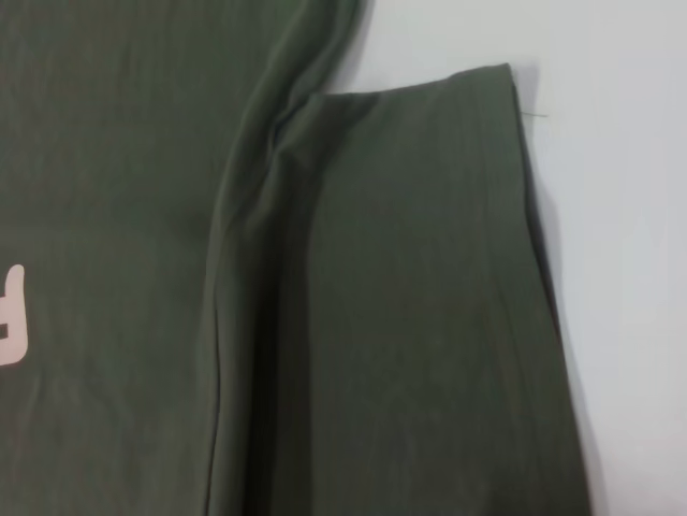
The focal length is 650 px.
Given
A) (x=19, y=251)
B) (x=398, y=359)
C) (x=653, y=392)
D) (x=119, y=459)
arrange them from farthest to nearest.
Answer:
1. (x=19, y=251)
2. (x=119, y=459)
3. (x=398, y=359)
4. (x=653, y=392)

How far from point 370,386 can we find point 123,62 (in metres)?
0.204

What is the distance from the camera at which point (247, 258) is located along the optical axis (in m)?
0.242

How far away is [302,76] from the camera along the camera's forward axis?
261 mm

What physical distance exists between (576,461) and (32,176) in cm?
28.3

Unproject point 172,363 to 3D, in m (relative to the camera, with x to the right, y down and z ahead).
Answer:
(-0.072, 0.042, 0.265)

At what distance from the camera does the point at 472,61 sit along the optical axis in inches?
9.42

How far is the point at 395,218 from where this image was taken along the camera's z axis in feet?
0.778

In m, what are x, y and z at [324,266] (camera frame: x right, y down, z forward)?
(-0.009, 0.002, 0.245)

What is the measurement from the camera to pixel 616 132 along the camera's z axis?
21.1 centimetres

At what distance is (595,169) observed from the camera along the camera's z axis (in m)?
0.212

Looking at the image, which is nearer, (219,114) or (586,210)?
(586,210)

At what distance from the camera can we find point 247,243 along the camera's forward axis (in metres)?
0.243

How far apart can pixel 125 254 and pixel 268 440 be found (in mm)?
110

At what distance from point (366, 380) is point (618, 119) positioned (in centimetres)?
12.0

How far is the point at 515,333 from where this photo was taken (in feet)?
0.690

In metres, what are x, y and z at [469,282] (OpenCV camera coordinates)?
(0.041, 0.007, 0.220)

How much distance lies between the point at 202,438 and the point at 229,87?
14.8 cm

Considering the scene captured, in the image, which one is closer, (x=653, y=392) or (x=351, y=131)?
(x=653, y=392)

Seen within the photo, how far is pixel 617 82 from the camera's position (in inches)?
8.45

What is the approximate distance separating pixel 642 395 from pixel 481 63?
0.126 m

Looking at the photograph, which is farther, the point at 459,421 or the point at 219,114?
the point at 219,114

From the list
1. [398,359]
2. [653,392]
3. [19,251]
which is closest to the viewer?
[653,392]
